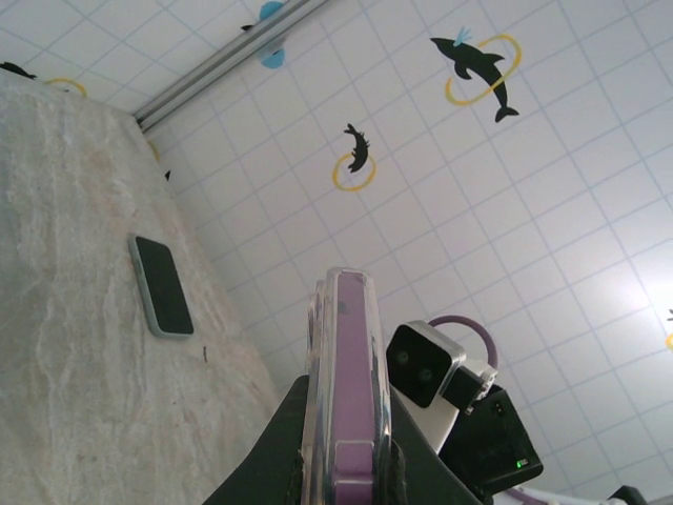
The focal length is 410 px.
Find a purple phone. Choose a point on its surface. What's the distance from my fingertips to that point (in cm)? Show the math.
Where the fingertips would meet: pixel (341, 396), depth ≈ 9.6 cm
Purple phone: pixel (347, 423), depth ≈ 6.8 cm
Forward = object depth − fingertip depth = 6.8 − 9.6 = -2.8 cm
Right of the fingertips ≈ 0.1 cm
Down from the fingertips ≈ -0.5 cm
Total distance = √(forward² + right² + down²) = √((-2.8)² + 0.1² + (-0.5)²) = 2.8 cm
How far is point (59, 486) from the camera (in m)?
0.331
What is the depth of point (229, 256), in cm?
79.4
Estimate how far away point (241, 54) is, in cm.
72.9
